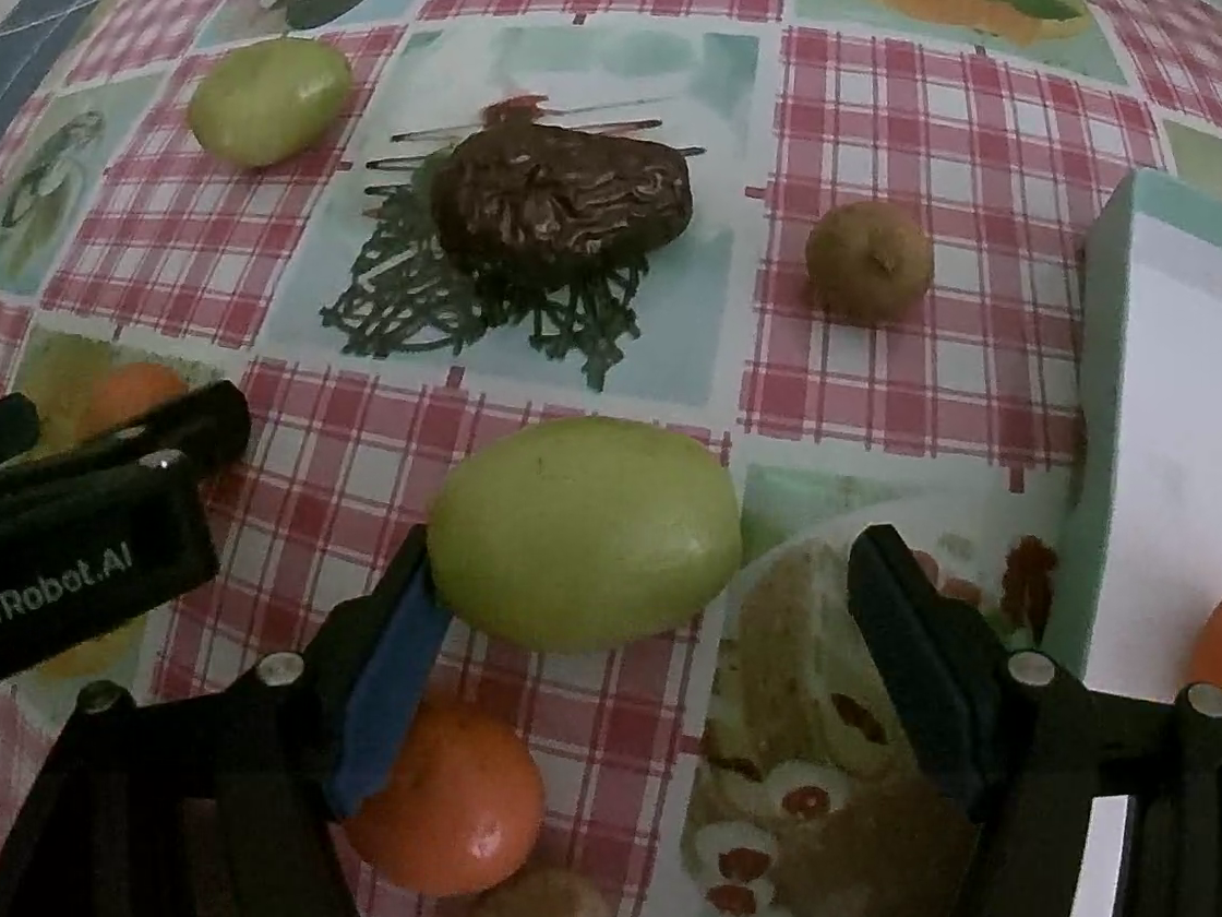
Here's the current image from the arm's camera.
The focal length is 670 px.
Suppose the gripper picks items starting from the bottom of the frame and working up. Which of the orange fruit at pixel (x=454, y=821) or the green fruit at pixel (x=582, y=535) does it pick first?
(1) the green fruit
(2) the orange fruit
(2) the orange fruit
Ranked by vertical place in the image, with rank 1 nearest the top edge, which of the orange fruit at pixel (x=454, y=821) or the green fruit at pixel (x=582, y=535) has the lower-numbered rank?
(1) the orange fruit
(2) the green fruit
(2) the green fruit
